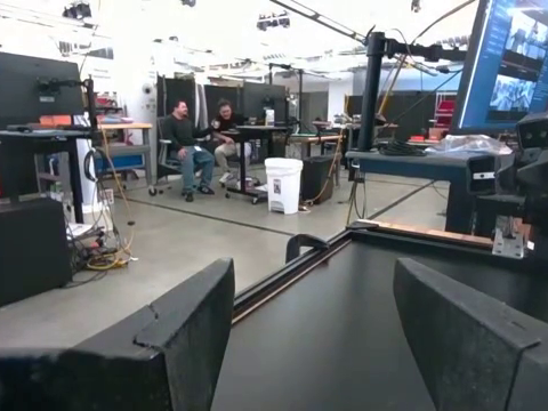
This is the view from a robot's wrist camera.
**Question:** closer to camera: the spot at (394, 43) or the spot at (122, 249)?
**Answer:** The spot at (394, 43), I think.

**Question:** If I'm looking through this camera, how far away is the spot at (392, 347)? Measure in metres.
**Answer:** Maybe 0.42 meters.

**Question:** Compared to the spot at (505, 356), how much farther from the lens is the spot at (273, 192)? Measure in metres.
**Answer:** The spot at (273, 192) sits 4.34 meters further back.

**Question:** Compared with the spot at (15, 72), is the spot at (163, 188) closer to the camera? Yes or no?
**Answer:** No

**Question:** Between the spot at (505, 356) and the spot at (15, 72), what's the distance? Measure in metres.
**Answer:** Roughly 3.25 meters in a straight line.

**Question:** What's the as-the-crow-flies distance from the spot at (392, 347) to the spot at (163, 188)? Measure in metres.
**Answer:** ~5.46 meters

